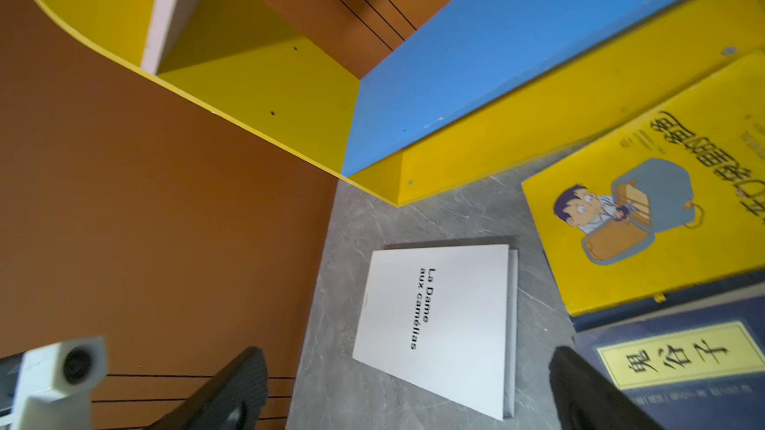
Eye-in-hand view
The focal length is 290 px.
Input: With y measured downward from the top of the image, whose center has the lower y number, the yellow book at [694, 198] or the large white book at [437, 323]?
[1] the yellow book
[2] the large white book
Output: [1]
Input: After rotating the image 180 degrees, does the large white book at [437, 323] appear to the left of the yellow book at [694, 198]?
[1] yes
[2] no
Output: [2]
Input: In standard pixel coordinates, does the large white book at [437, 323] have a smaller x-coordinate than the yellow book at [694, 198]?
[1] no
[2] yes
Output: [2]
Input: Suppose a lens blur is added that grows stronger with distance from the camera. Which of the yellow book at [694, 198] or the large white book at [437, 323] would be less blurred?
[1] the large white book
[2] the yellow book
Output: [2]
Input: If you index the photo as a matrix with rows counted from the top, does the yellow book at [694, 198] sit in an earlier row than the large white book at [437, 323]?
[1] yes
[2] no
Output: [1]
